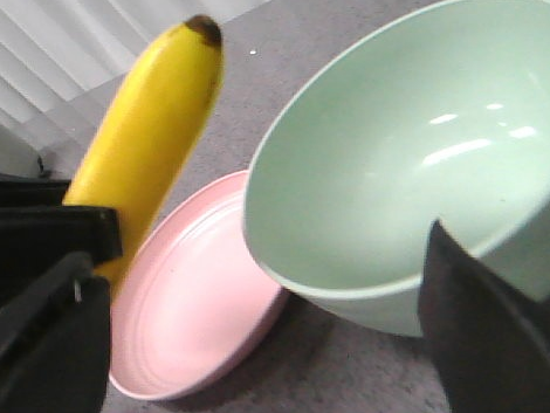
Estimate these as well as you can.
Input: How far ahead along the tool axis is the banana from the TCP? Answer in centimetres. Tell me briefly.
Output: 12.1 cm in the pointing direction.
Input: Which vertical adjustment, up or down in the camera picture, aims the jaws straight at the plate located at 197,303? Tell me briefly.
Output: Down in the wrist-cam view.
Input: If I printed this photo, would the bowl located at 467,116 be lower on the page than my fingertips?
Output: No.
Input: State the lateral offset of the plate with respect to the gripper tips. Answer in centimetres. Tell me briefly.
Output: It comes to 4.6 cm to the left.
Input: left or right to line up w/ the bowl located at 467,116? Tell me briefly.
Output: I'm going with right.
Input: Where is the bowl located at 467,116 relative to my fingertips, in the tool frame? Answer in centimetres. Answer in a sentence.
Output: It's 13.3 cm to the right, 4.9 cm down and 25.0 cm forward.
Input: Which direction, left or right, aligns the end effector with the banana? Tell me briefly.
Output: It's left for the banana.
